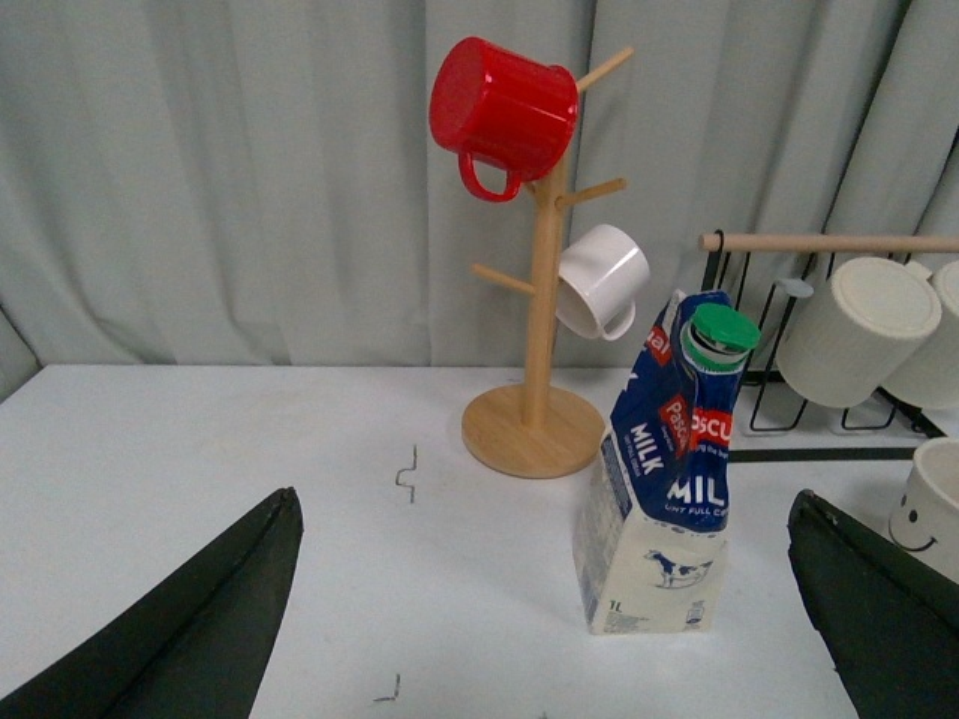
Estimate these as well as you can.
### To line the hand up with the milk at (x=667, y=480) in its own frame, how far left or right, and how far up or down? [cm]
8.6 cm right and 12.9 cm down.

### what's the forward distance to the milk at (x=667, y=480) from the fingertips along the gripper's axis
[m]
0.155 m.

